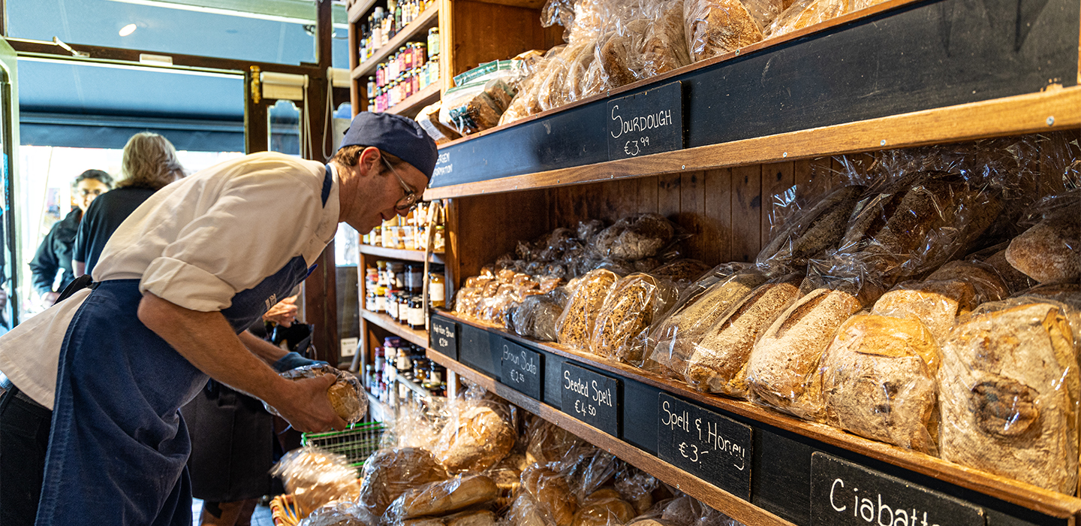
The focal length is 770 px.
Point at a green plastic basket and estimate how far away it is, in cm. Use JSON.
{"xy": [349, 440], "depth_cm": 257.1}
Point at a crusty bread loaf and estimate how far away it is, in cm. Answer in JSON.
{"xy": [882, 381], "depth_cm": 91.8}
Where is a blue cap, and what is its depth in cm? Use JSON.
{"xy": [393, 139], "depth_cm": 168.2}
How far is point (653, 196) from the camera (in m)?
1.807
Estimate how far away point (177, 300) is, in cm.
131.3
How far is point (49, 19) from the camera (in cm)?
355.2
